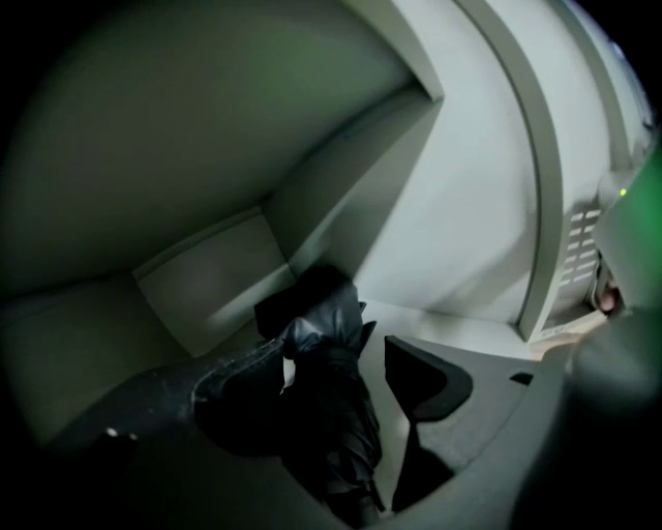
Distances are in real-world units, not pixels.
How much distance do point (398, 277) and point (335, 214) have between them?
104 mm

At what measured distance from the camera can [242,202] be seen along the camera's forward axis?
22.7 cm

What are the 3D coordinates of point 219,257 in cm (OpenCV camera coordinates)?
(-22.7, -1.4, 27.6)

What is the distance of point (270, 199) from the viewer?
27.0 centimetres

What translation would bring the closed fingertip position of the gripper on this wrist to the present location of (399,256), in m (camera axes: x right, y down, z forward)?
(0.061, -0.062, 0.043)

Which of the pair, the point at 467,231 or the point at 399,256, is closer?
the point at 467,231

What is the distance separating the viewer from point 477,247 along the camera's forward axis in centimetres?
9.6

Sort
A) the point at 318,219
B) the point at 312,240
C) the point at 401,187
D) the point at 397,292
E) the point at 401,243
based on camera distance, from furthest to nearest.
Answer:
1. the point at 312,240
2. the point at 318,219
3. the point at 397,292
4. the point at 401,243
5. the point at 401,187

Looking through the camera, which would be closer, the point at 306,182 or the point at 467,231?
the point at 467,231

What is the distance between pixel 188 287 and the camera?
0.779 ft

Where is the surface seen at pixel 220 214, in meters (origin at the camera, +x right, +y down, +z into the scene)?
(-0.189, -0.084, 0.226)

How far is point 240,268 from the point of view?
30.4 centimetres

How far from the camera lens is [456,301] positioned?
132 millimetres

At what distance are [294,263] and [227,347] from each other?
0.732 feet

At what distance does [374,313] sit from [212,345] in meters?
0.334

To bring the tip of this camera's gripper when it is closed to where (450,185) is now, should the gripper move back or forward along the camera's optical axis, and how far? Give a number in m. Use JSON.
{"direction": "back", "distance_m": 0.021}

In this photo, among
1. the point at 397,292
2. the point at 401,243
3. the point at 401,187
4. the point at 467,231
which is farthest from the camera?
the point at 397,292

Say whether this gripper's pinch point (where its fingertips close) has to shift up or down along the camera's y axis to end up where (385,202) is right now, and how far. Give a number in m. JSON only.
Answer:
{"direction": "up", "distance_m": 0.110}

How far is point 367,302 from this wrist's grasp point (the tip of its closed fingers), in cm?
11.8

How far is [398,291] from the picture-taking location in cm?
17.7

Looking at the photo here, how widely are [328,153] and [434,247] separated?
14.0cm

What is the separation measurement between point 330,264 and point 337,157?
150mm

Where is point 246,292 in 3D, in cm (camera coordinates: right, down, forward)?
(-18.6, 6.2, 31.2)

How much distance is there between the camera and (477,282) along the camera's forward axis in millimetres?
108

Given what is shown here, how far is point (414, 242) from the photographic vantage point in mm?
135

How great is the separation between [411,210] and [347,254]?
102 millimetres

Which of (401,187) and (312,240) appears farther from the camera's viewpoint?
(312,240)
